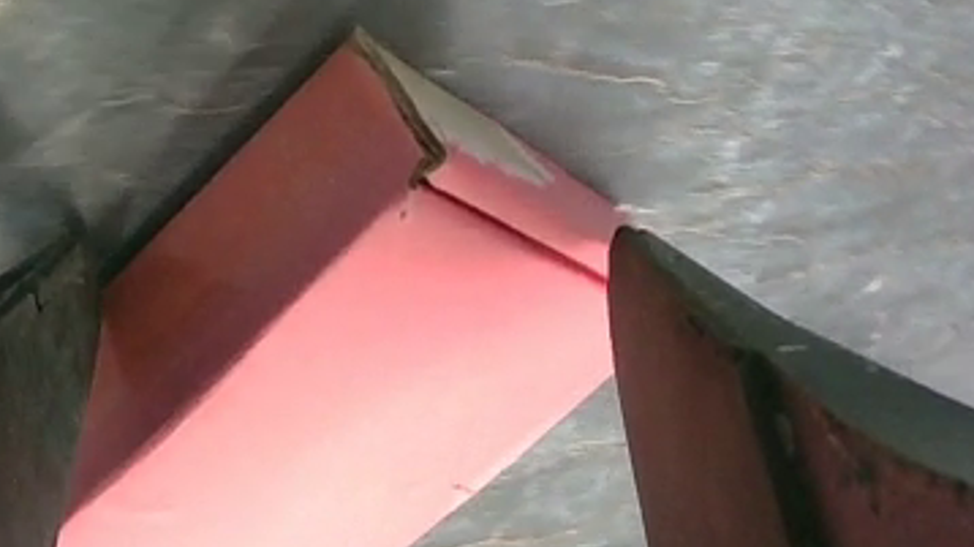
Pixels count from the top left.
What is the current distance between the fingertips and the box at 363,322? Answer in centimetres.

1.0

